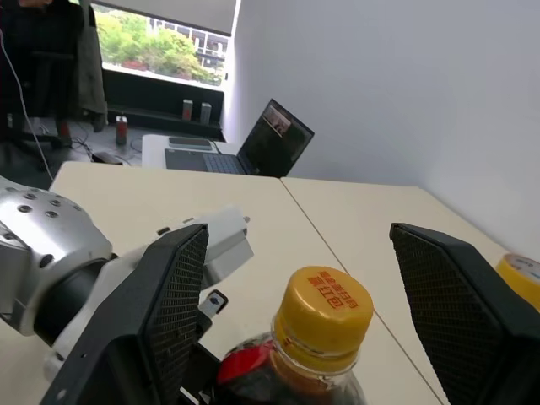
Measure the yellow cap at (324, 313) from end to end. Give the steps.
Physical size: about 3.4 cm
Edges: (304, 366), (340, 272)
Size in pixels = sqrt((340 - 304)^2 + (366 - 272)^2) = 101 px
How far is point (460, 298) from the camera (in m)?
0.069
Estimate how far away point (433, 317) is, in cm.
7.9
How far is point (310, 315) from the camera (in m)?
0.101
